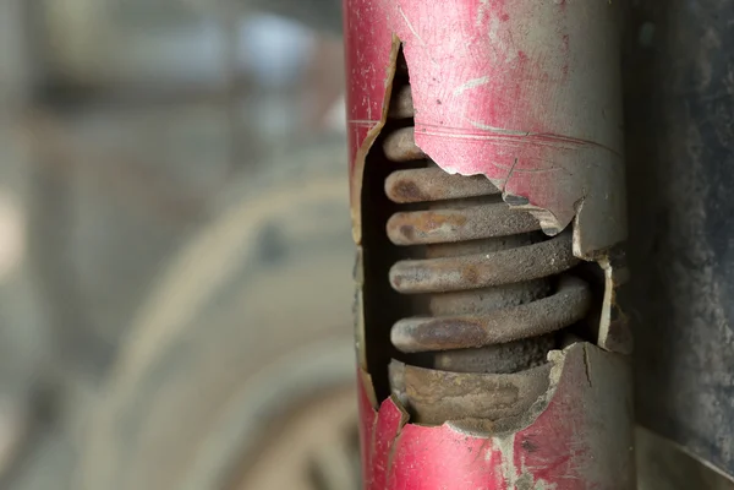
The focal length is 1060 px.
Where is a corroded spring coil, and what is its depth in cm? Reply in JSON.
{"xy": [471, 273], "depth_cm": 20.7}
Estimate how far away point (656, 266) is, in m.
0.249
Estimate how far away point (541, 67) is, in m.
0.198
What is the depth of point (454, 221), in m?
0.208
